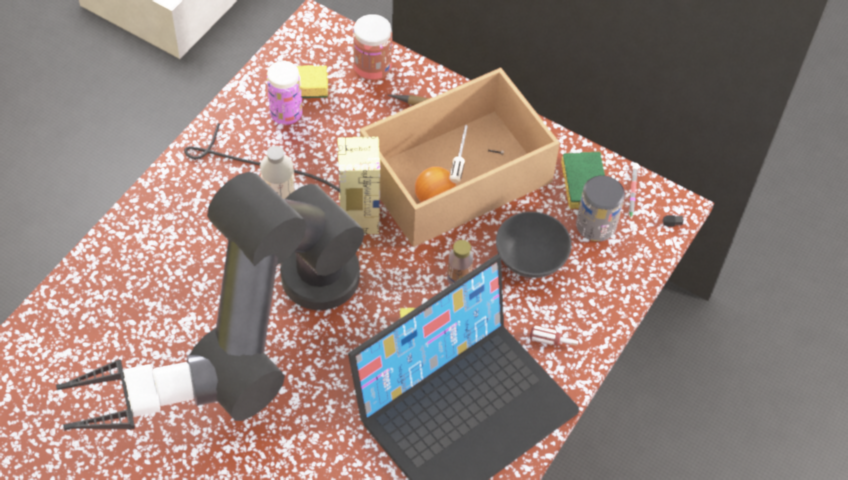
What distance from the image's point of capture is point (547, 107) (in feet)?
10.597

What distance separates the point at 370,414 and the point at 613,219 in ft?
1.849

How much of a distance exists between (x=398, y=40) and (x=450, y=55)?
0.151 meters

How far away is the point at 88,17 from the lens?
387.4cm

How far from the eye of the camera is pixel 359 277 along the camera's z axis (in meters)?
2.449

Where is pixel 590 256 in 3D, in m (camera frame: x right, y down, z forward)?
(0.300, 0.030, 2.510)

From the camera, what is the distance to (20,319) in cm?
239.8

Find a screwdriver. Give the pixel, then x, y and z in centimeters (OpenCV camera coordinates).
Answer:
(458, 163), at (6.2, -13.8, 250.7)

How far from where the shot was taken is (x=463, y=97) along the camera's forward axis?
258.7 centimetres

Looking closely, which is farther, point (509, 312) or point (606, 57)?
point (606, 57)

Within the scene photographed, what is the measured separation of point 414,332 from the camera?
223.7 centimetres

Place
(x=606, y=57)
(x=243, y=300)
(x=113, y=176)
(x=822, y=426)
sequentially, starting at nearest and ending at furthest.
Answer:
(x=243, y=300), (x=606, y=57), (x=822, y=426), (x=113, y=176)

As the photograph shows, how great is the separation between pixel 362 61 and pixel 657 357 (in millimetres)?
1139

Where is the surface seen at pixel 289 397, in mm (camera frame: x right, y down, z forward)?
(-225, 264, 2333)

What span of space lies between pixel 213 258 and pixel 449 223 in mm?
427

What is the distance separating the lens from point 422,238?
2.500m

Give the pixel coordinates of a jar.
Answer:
(372, 47)

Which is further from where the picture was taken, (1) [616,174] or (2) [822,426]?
(2) [822,426]

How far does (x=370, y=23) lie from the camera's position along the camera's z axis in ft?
8.682
